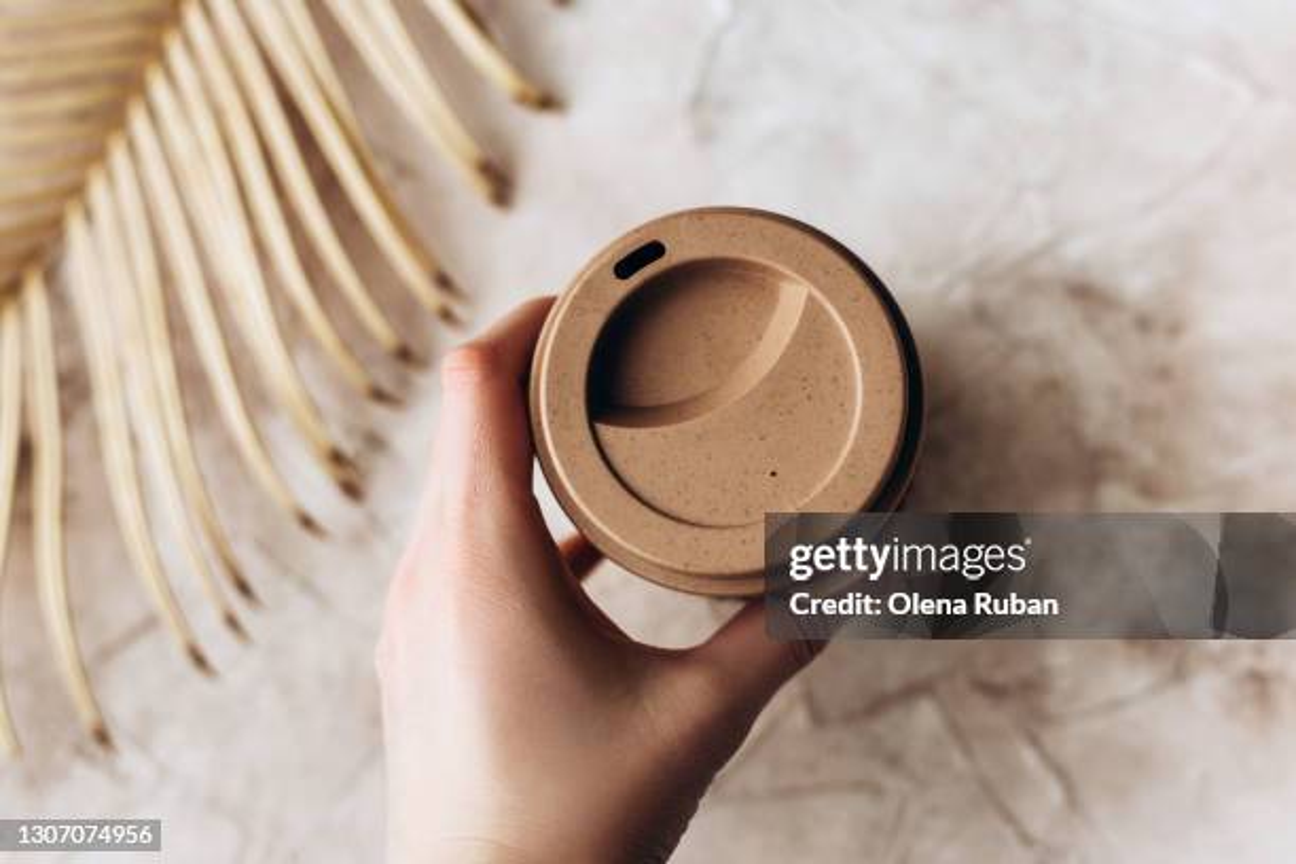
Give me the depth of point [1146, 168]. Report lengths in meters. 0.537 m from the camera.
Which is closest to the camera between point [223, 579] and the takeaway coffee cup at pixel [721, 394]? the takeaway coffee cup at pixel [721, 394]
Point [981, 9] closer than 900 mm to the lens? Yes.
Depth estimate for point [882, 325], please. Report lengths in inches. Depth: 17.0 in.
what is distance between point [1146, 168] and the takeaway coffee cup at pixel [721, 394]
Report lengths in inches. I'd say 7.0 in.
